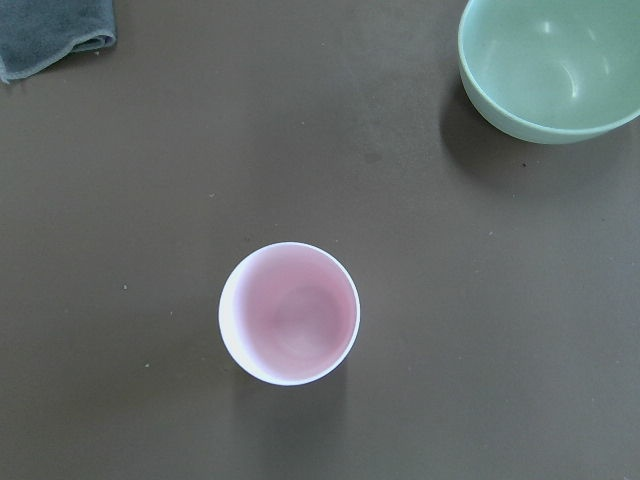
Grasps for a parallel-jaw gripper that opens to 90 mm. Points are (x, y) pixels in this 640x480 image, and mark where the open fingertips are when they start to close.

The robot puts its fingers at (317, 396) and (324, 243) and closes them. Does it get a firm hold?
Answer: Yes

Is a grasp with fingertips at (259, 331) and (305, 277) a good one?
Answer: No

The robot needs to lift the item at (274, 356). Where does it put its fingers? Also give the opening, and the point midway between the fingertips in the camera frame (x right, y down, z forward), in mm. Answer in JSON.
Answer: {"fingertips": [[261, 386], [329, 248]], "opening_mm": 90, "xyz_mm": [-15, 46, 275]}

